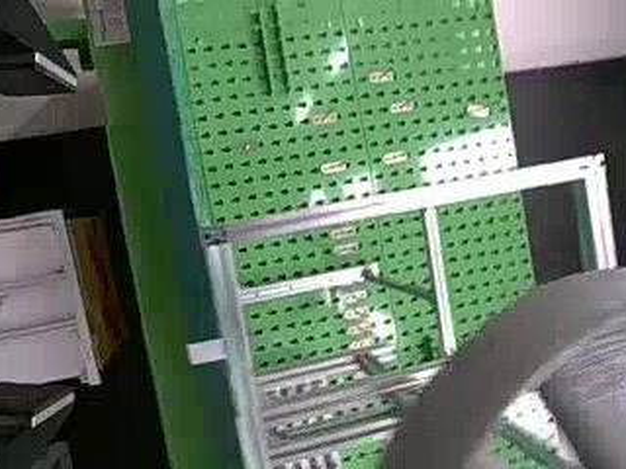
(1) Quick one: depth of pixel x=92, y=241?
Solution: 3.1ft
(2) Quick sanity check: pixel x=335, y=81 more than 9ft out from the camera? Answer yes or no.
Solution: No
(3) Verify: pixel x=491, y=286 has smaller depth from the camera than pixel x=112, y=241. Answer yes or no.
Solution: No
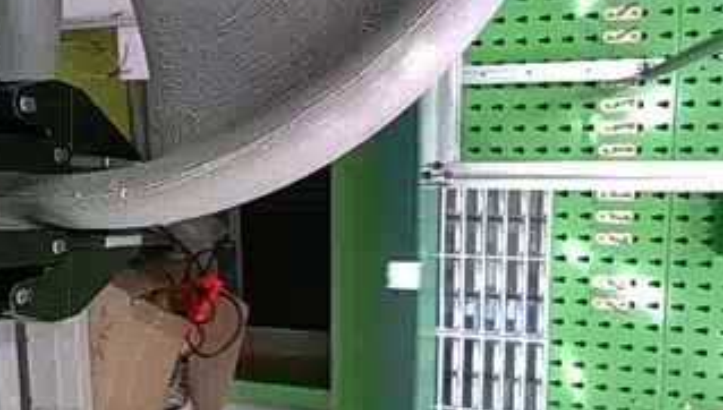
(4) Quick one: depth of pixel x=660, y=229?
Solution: 3.7ft
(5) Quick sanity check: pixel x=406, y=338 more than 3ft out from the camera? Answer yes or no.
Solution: No
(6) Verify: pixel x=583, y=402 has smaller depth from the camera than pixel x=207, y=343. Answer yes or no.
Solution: No
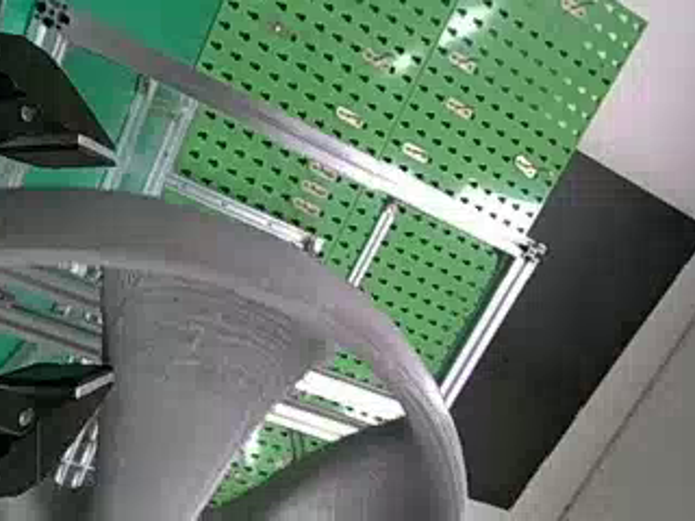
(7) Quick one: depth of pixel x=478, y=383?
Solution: 5.2ft
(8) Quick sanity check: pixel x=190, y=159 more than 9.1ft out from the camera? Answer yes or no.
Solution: No
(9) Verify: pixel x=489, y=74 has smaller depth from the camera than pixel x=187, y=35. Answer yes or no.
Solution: No
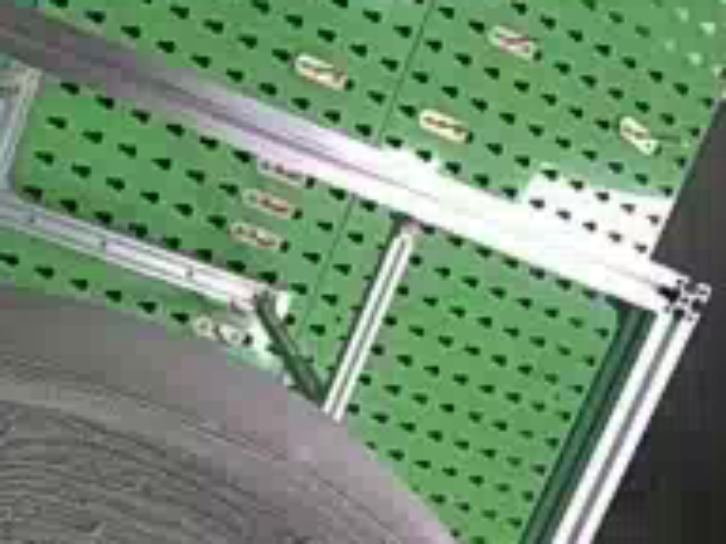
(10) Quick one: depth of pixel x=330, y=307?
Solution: 4.1ft
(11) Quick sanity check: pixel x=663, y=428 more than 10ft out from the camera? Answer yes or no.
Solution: No
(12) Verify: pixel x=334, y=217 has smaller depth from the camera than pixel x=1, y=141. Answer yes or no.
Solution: No
